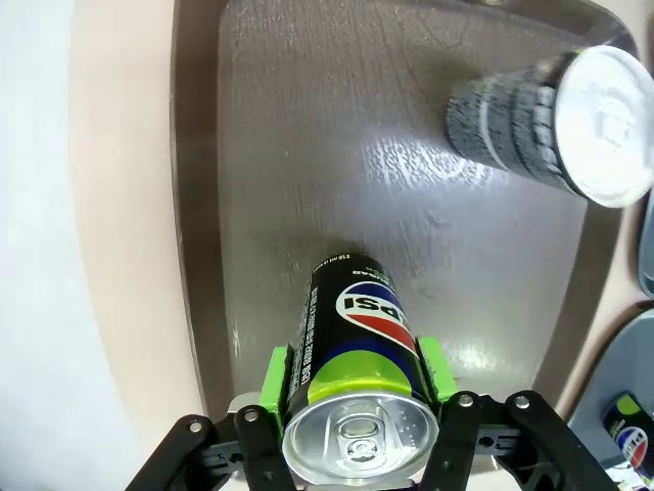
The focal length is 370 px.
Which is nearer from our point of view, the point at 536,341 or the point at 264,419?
the point at 264,419

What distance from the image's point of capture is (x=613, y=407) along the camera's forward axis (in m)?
0.293

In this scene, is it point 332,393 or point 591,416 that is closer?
point 332,393

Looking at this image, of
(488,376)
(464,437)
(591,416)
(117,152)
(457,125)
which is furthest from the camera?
(591,416)

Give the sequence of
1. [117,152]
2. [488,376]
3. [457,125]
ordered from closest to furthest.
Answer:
[457,125]
[117,152]
[488,376]

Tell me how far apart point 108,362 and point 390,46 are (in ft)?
1.015

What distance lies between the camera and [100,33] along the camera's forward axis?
172 mm

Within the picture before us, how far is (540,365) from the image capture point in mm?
265

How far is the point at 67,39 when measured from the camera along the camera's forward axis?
0.562ft

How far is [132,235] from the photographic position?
221mm

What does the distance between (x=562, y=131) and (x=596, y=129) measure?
14mm

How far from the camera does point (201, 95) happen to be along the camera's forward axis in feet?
0.601

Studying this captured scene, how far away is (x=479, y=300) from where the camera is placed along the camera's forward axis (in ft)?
0.789

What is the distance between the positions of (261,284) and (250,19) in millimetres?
161

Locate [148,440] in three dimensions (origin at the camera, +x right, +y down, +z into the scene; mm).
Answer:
(-173, 184, 298)

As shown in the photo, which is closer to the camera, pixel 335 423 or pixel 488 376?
pixel 335 423

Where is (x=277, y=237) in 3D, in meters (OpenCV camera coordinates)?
(-0.030, -0.008, 0.222)

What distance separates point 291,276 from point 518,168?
0.149m

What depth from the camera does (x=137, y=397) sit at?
0.903 feet

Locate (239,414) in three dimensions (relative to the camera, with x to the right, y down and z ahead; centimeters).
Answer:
(-2.6, 4.9, 10.2)

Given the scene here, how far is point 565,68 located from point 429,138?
11.9 cm

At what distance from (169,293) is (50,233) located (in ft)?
0.349

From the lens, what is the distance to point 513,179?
8.28 inches
